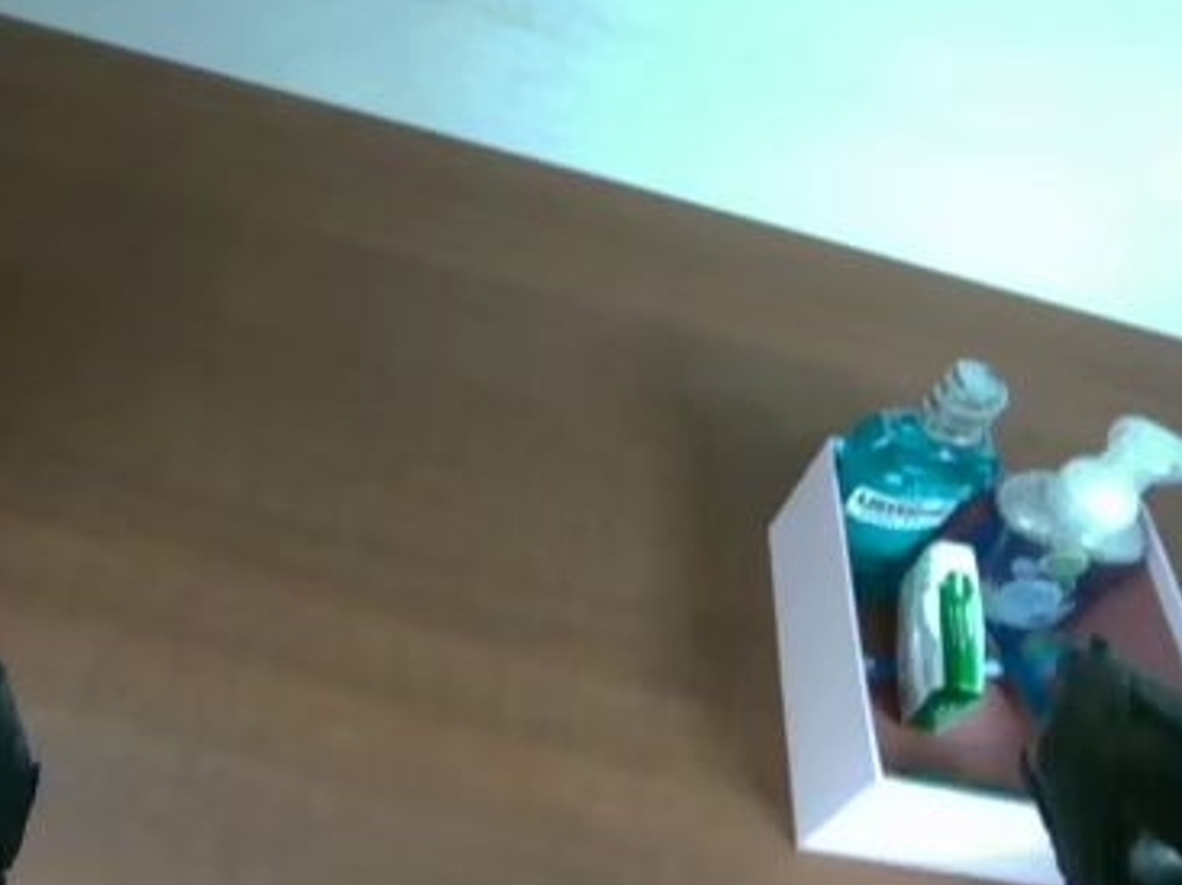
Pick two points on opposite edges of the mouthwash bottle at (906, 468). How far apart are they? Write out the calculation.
Physical size ≈ 6.6 cm
Edge pixels: (859, 426), (953, 509)
Size in pixels = √((953 - 859)² + (509 - 426)²) = 125 px
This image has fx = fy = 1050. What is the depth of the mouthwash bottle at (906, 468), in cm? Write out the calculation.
Depth = focal length × physical size / size in pixels = 1050 × 6.6 / 125 = 55.4 cm
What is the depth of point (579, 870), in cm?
48.7
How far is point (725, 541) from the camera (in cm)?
63.1
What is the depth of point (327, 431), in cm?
62.5
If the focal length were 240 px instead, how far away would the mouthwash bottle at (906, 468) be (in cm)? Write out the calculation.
Depth = focal length × physical size / size in pixels = 240 × 6.6 / 125 = 12.7 cm
